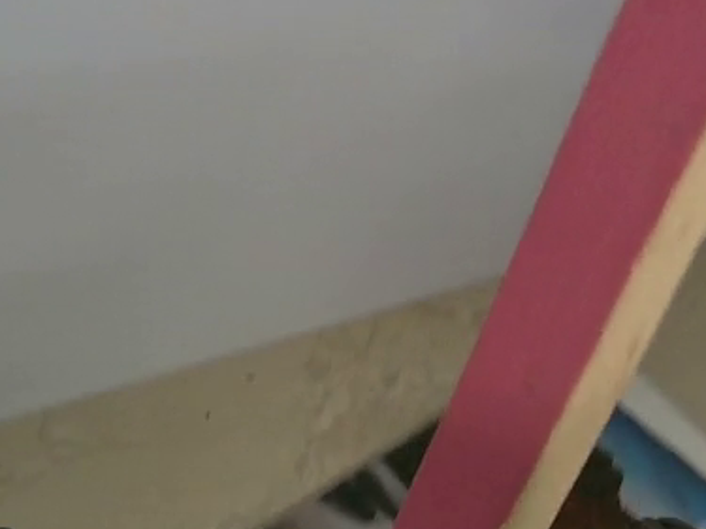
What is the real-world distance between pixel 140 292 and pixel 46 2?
0.739ft

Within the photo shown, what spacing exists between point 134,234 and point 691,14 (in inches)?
17.84

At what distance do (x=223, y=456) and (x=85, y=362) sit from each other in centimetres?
13.0

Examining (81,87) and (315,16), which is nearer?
(81,87)

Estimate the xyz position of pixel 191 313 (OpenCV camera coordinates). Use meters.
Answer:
(-0.130, 0.039, 0.582)

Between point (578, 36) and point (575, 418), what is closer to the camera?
point (575, 418)

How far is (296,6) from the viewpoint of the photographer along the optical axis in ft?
1.482

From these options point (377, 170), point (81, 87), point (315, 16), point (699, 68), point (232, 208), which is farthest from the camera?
point (377, 170)

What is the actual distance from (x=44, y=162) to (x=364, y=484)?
322 millimetres

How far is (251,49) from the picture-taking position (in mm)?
456

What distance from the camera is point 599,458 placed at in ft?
1.932

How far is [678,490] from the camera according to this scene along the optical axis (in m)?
0.574

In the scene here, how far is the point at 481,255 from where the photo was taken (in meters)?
0.713

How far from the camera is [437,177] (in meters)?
0.613

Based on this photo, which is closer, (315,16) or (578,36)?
(315,16)

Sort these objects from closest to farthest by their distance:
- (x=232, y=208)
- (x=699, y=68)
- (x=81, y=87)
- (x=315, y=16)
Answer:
(x=699, y=68) < (x=81, y=87) < (x=315, y=16) < (x=232, y=208)

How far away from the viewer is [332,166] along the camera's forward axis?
551 millimetres

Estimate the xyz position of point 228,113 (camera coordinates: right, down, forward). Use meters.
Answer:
(-0.081, -0.097, 0.479)

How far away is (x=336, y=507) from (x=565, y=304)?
0.464 m

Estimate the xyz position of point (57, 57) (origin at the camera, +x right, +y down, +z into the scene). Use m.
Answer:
(-0.163, -0.114, 0.402)

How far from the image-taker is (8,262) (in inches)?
18.56

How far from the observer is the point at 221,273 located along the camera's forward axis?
0.569m

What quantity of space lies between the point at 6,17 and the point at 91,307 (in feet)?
0.727
